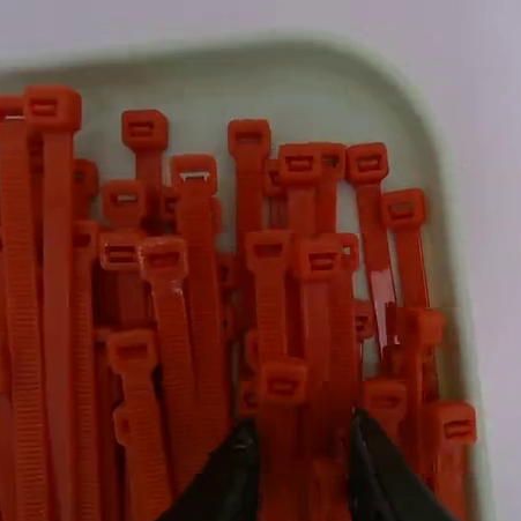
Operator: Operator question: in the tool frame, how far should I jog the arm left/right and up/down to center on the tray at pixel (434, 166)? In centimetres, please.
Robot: right by 2.9 centimetres and up by 5.0 centimetres
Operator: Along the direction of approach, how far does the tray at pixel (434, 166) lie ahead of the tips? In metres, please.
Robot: 0.033 metres
